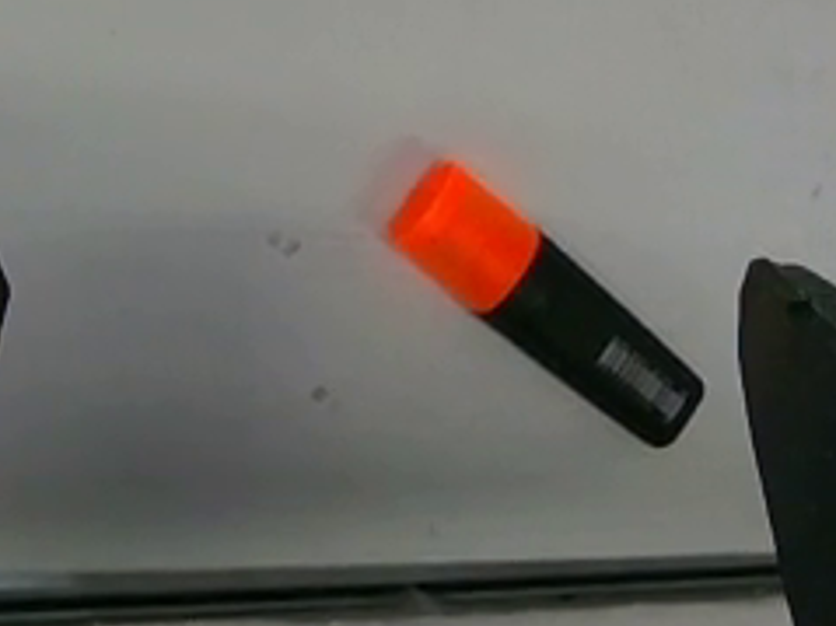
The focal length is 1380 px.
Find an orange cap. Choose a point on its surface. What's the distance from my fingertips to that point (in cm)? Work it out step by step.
Where the fingertips would meet: at (360, 278), depth ≈ 14.9 cm
Orange cap: at (452, 225), depth ≈ 34.4 cm
Ahead = object depth − fingertip depth = 34.4 − 14.9 = 19.5 cm
Right of the fingertips ≈ 1.5 cm
Down from the fingertips ≈ 0.8 cm
Distance = √(ahead² + right² + down²) = √(19.5² + 1.5² + 0.8²) = 19.6 cm
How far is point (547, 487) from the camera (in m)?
0.38
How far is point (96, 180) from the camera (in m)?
0.32
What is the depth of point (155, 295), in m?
0.33
